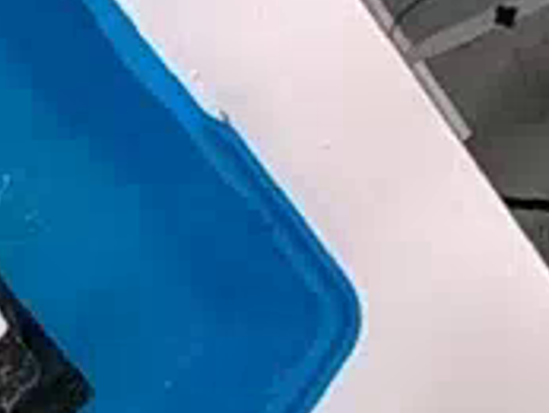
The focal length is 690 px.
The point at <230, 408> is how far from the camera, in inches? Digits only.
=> 12.3
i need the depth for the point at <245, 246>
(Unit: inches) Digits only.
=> 12.8
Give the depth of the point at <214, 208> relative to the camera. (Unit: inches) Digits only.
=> 12.6
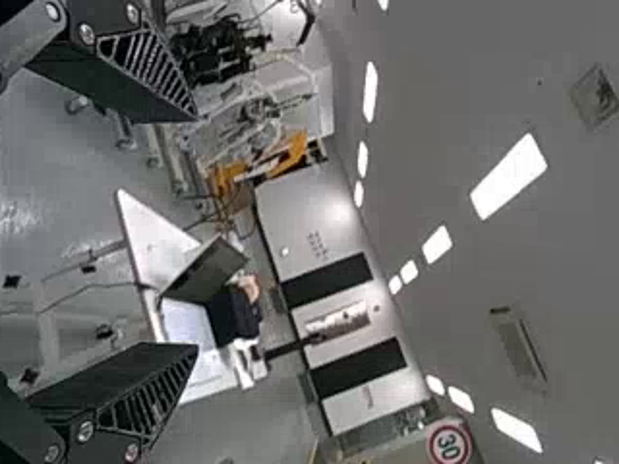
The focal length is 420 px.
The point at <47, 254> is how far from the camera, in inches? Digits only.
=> 82.0
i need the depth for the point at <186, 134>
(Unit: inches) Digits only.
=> 194.8
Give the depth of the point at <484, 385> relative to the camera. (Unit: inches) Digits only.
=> 210.9
